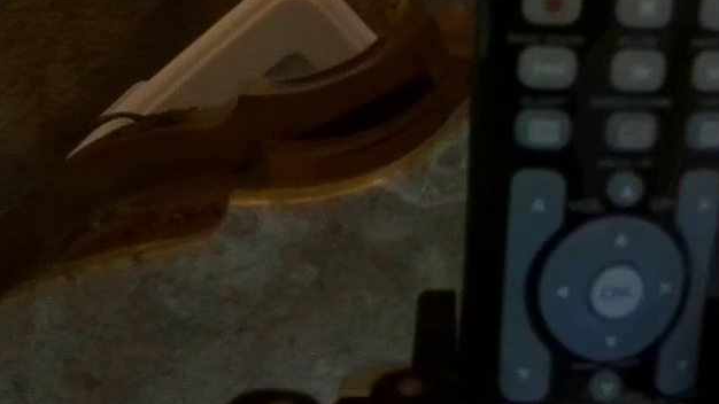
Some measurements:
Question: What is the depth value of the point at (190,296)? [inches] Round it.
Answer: About 15 in from the camera.

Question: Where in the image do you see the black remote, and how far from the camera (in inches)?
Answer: (623,155), 5 in

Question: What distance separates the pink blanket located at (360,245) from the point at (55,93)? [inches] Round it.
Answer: This image doesn't seem to have a pink blanket in it.

